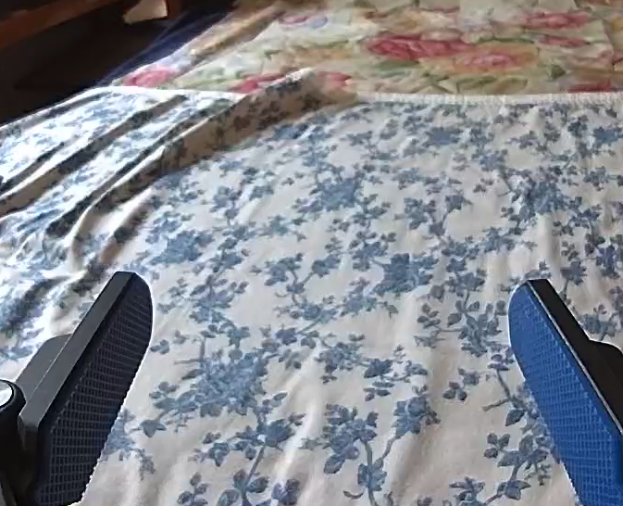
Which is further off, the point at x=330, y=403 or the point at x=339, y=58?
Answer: The point at x=339, y=58.
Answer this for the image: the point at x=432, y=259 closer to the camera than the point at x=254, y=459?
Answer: No.
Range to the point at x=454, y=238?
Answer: About 542 mm.
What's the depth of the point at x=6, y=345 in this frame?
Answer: About 430 mm.
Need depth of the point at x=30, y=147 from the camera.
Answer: About 841 mm.
